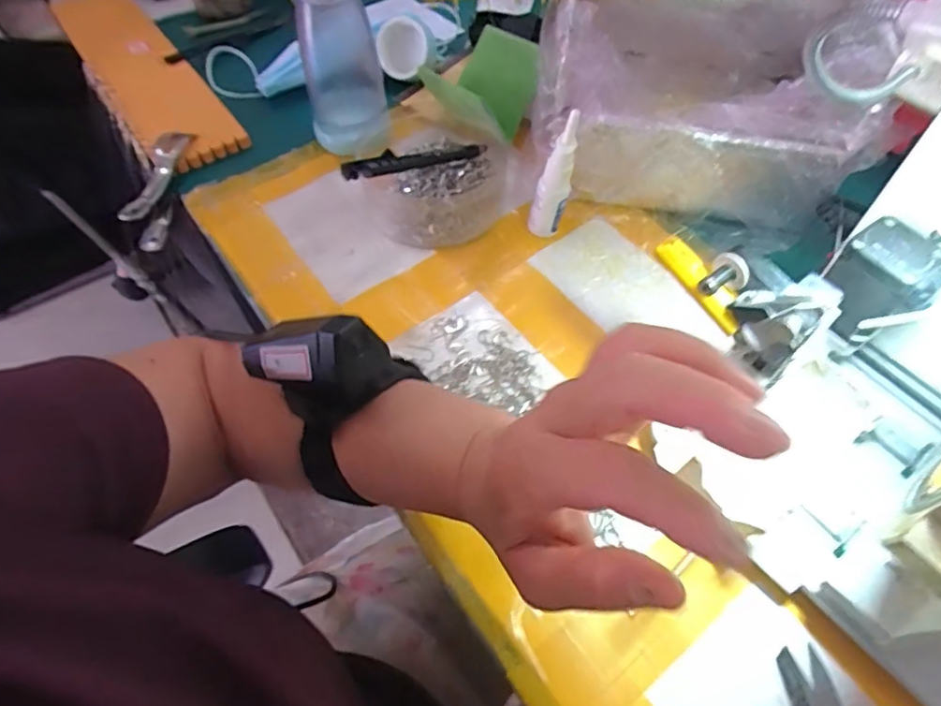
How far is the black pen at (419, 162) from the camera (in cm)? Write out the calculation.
Edges: (341, 172), (480, 146)
Physical size across the view ≈ 11.5 cm
Size in the image = √((480 - 341)² + (172 - 146)²) = 141 px
Focal length ≈ 580 px
Distance from the camera = focal length · physical size / size in the image = 580 · 11.5 / 141 = 47.3 cm
